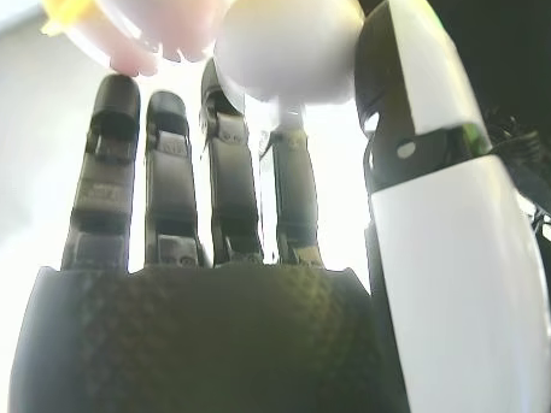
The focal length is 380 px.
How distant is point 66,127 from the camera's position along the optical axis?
1.087 feet

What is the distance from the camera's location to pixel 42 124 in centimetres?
32.1

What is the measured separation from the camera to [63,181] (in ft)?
1.09

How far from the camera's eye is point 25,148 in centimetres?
31.5

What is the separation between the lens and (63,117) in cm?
32.9

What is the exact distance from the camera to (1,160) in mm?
307

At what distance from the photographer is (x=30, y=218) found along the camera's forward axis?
12.65 inches

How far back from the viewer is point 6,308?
31.7cm
